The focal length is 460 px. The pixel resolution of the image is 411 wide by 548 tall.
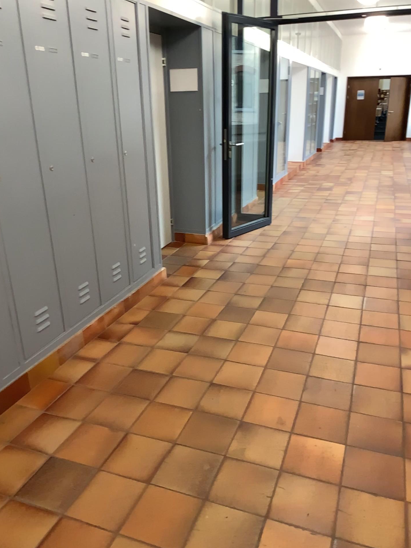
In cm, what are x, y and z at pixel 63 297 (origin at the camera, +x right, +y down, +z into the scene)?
(-88, 15, 282)

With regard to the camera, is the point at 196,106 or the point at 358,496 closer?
the point at 358,496

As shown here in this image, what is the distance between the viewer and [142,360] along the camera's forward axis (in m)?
2.84

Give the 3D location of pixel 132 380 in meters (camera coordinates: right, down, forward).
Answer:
(-0.42, 0.61, 2.64)

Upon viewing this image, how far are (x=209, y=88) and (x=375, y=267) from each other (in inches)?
97.1

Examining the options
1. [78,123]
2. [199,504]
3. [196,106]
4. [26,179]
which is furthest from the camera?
[196,106]

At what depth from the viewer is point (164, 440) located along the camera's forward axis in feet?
7.10

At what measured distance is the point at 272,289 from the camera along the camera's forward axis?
3.83 meters

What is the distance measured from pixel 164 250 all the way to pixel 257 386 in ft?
8.41

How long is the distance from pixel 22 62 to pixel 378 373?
8.27ft

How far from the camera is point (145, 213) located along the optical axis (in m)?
3.68

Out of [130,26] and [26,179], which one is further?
[130,26]

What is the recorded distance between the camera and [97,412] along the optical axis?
2.36m

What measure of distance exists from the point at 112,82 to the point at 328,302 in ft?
7.37

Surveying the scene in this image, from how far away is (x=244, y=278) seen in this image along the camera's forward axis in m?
4.08

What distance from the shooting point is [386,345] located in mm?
2918

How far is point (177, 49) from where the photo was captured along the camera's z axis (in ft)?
14.7

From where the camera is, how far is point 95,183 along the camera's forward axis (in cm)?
300

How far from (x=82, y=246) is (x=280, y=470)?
1.80 m

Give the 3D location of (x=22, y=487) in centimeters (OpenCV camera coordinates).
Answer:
(-76, 89, 191)

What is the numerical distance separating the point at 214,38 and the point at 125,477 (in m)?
4.25

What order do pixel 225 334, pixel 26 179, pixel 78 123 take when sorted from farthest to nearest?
1. pixel 225 334
2. pixel 78 123
3. pixel 26 179
